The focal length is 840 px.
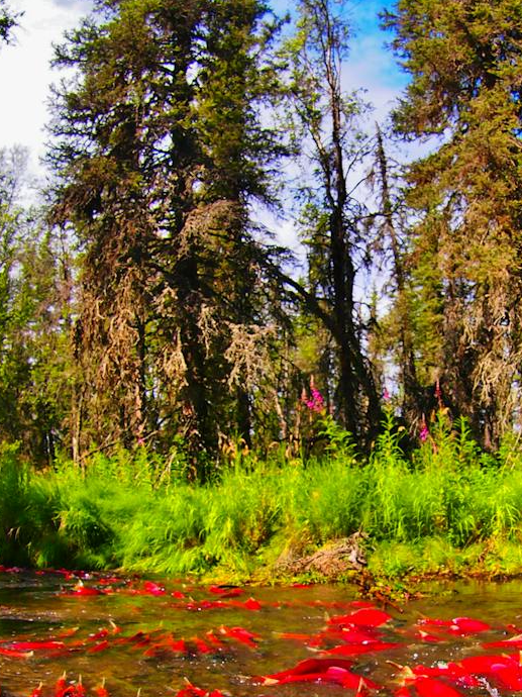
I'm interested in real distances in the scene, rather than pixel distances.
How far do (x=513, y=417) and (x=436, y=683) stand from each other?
1414 centimetres

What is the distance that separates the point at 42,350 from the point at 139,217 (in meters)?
21.6

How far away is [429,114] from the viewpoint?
895 inches

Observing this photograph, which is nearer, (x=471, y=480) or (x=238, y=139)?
(x=471, y=480)

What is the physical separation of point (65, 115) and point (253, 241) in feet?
17.1

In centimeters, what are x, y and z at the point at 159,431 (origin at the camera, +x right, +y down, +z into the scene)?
(-219, 188, 1883)

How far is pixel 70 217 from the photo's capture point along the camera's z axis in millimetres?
20455

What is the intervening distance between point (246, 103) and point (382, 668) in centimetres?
1838

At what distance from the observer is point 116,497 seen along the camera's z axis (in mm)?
13269

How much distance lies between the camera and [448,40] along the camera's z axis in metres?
21.3

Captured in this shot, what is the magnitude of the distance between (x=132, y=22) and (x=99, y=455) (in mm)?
10565

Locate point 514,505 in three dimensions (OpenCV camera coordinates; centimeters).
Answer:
(345, 213, 1093)

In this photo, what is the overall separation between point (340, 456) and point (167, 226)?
32.3 feet

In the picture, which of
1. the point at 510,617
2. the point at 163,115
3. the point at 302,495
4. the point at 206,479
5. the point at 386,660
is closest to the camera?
the point at 386,660

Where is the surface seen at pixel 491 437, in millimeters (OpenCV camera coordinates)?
(5669, 2187, 19988)

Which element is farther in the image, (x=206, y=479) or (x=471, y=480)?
(x=206, y=479)

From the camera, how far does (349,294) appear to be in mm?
22277

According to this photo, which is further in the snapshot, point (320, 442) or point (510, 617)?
point (320, 442)

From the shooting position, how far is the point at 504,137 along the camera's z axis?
1943 cm

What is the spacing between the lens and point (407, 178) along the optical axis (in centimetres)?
2406

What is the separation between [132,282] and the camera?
19.4m

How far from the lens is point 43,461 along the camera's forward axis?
2741 centimetres

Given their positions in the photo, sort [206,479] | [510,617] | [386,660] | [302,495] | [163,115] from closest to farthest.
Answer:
[386,660], [510,617], [302,495], [206,479], [163,115]
